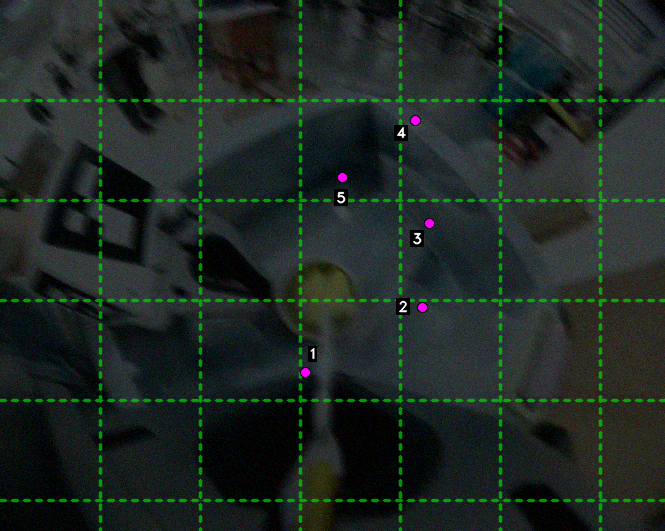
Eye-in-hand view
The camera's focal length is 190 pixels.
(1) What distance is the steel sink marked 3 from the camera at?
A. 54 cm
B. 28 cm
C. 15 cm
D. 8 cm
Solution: B
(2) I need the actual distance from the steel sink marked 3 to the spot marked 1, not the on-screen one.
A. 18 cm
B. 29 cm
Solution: B
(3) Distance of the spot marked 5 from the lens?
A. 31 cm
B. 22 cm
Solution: A
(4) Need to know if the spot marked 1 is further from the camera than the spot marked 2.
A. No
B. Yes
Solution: A
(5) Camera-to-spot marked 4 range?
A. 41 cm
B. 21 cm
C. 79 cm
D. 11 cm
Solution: B
